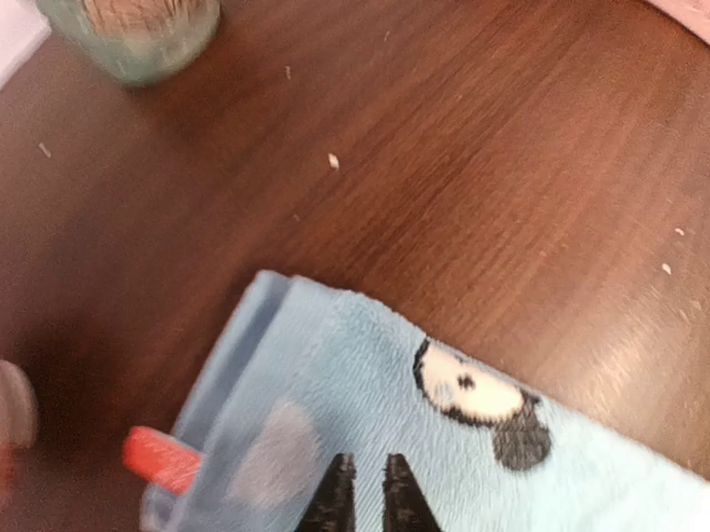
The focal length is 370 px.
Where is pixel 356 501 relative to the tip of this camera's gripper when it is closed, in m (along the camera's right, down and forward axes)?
(-0.004, 0.020, 0.014)

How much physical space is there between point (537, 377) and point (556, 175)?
0.266ft

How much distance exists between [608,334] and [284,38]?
196mm

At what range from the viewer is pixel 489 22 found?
0.150 meters

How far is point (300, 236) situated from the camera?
0.137 meters

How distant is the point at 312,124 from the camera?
144mm

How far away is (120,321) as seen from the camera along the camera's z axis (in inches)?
5.31

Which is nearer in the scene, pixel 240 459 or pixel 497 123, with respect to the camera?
pixel 240 459

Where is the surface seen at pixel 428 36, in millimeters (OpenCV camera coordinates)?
(30, -114, 150)

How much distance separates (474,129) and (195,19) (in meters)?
0.143

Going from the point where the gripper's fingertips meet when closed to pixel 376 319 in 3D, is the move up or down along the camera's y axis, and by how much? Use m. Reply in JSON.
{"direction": "up", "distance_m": 0.040}

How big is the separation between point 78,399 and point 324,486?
0.135 m

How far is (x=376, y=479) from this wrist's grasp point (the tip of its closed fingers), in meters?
0.019

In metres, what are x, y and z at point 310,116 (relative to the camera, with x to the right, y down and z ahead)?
(-0.023, -0.067, 0.145)

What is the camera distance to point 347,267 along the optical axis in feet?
0.439

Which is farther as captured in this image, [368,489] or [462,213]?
[462,213]

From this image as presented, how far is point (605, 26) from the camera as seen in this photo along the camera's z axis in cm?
14.9

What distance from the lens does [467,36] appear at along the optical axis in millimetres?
149

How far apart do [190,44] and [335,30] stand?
7.4cm

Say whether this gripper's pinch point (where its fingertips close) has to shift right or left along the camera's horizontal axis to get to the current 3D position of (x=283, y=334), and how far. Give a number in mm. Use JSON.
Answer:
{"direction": "left", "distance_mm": 26}

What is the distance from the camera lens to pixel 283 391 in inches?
4.35

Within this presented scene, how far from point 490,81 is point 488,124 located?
2.4 centimetres

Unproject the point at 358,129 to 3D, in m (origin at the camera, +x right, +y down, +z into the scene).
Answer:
(-0.002, -0.060, 0.143)

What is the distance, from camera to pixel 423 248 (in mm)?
134

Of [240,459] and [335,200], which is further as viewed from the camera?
[335,200]
